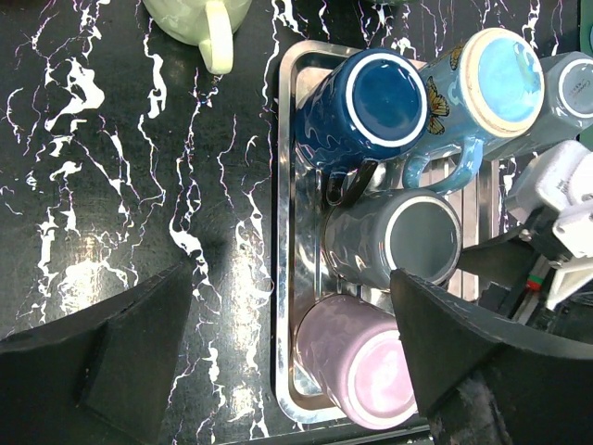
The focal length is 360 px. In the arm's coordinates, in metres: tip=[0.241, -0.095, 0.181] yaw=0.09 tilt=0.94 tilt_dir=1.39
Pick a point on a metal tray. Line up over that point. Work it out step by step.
Metal tray: at (306, 280)
Spot straight below the gripper: (226, 252)
Error right in the picture ≈ 0.074 m
Error up in the picture ≈ -0.026 m
Picture right, in the arm's axes = (cos(yaw), sin(yaw)) = (cos(0.09), sin(0.09)) = (0.996, 0.090)
Picture up, in the arm's axes = (-sin(yaw), cos(yaw)) = (-0.090, 0.996)
Move = error right × picture right + error up × picture up = 0.074 × (0.996, 0.090) + (-0.026) × (-0.090, 0.996) = (0.076, -0.019) m
New position = tip + move = (0.241, -0.095) + (0.076, -0.019) = (0.317, -0.114) m
Length of the move = √(0.076² + (-0.019)²) = 0.078 m
Lined up before the move (within 0.02 m)? 0.078 ≥ 0.02, so no
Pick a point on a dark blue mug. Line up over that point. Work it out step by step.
Dark blue mug: at (363, 116)
Spot straight below the gripper: (226, 252)
Error right in the picture ≈ 0.083 m
Error up in the picture ≈ 0.102 m
Picture right, in the arm's axes = (cos(yaw), sin(yaw)) = (cos(0.09), sin(0.09)) = (0.996, 0.090)
Picture up, in the arm's axes = (-sin(yaw), cos(yaw)) = (-0.090, 0.996)
Move = error right × picture right + error up × picture up = 0.083 × (0.996, 0.090) + 0.102 × (-0.090, 0.996) = (0.073, 0.109) m
New position = tip + move = (0.241, -0.095) + (0.073, 0.109) = (0.314, 0.014) m
Length of the move = √(0.073² + 0.109²) = 0.131 m
Lined up before the move (within 0.02 m)? 0.131 ≥ 0.02, so no
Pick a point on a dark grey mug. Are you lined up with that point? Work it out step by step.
Dark grey mug: at (394, 229)
Spot straight below the gripper: (226, 252)
Error right in the picture ≈ 0.108 m
Error up in the picture ≈ 0.021 m
Picture right, in the arm's axes = (cos(yaw), sin(yaw)) = (cos(0.09), sin(0.09)) = (0.996, 0.090)
Picture up, in the arm's axes = (-sin(yaw), cos(yaw)) = (-0.090, 0.996)
Move = error right × picture right + error up × picture up = 0.108 × (0.996, 0.090) + 0.021 × (-0.090, 0.996) = (0.106, 0.031) m
New position = tip + move = (0.241, -0.095) + (0.106, 0.031) = (0.347, -0.064) m
Length of the move = √(0.106² + 0.031²) = 0.110 m
Lined up (within 0.02 m)? 0.110 ≥ 0.02, so no
